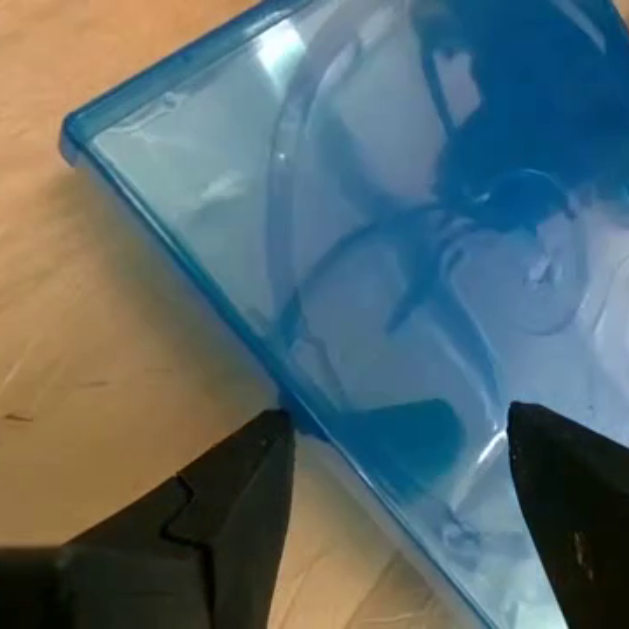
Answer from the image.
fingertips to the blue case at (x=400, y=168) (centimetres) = 5.8
